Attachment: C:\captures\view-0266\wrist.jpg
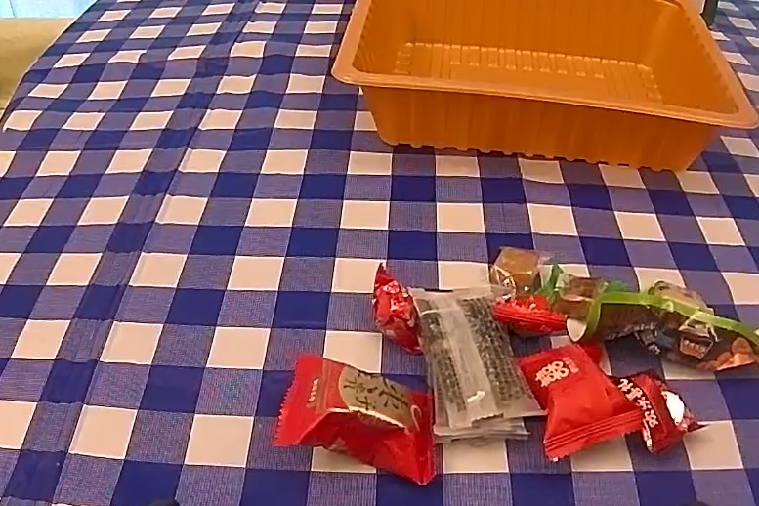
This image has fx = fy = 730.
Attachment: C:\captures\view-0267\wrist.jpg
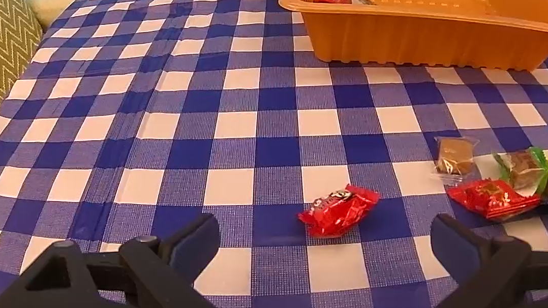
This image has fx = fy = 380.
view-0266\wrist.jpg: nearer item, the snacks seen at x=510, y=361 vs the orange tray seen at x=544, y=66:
the snacks
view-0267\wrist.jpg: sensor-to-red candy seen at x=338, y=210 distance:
18.5 cm
